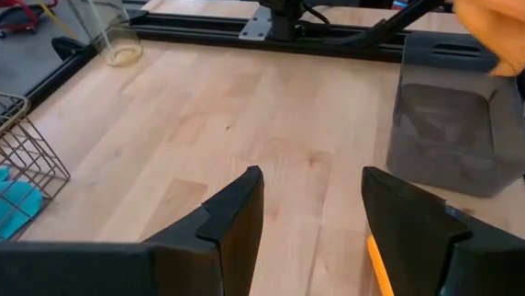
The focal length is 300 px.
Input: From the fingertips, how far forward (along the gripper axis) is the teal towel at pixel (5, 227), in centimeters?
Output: Along where the gripper points, the separation between its tips and the teal towel at pixel (5, 227) is 17.3 centimeters.
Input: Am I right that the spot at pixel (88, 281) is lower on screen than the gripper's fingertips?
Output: Yes.
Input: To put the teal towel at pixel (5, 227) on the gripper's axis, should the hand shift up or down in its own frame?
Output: To aim directly at the teal towel at pixel (5, 227), the end effector must shift, in its own frame, down.
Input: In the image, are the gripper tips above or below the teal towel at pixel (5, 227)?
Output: In the image, the gripper tips are above the teal towel at pixel (5, 227).
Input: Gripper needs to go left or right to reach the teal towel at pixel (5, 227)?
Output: Relative to the end effector, the teal towel at pixel (5, 227) falls on the left.
